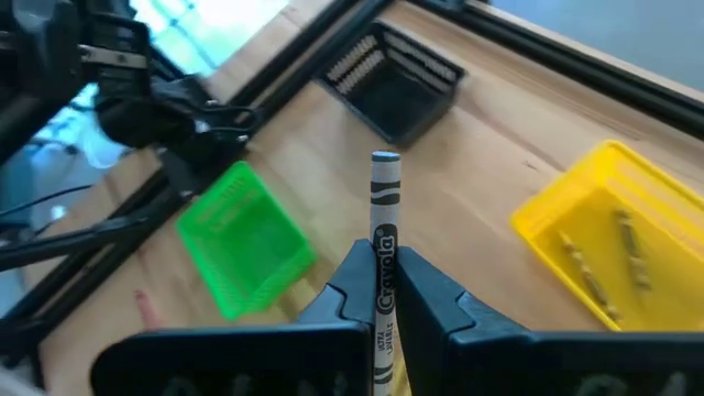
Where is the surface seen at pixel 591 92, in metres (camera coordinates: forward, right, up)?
(0.373, 0.246, 0.111)

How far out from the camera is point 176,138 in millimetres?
455

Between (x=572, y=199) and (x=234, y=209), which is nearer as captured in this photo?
(x=572, y=199)

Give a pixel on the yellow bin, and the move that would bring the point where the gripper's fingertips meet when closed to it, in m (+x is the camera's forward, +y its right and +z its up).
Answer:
(600,238), offset (0.207, 0.205, -0.017)

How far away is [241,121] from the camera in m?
0.51

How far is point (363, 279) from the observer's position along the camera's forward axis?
3.09 inches

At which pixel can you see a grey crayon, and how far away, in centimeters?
[384,238], 9.7 centimeters

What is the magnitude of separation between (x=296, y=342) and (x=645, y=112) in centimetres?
43.6

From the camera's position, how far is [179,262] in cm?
47.6

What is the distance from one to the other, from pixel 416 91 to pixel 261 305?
1.024ft

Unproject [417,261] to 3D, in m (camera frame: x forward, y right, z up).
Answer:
(0.091, 0.015, -0.016)

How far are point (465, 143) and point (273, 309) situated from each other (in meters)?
0.29

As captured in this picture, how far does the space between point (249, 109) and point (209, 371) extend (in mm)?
520

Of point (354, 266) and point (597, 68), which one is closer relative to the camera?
point (354, 266)

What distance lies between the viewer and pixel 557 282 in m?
0.32

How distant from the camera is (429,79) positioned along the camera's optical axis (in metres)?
0.43

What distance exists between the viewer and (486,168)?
382 mm

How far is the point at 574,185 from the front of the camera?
0.31 metres
